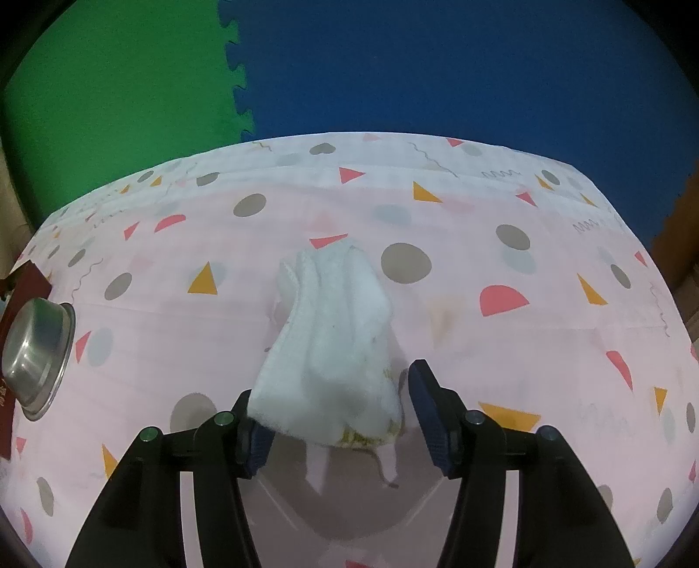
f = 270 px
**Tell which is farther away: the white cloth at pixel (331, 331) or the patterned tablecloth at pixel (502, 349).**
patterned tablecloth

**which of point (212, 379) and point (391, 426) does the camera see from farther away**
point (212, 379)

**I want to know how far point (303, 427) is from the camera. Use metres. A rough figure will do. Leave out the unit.**
0.08

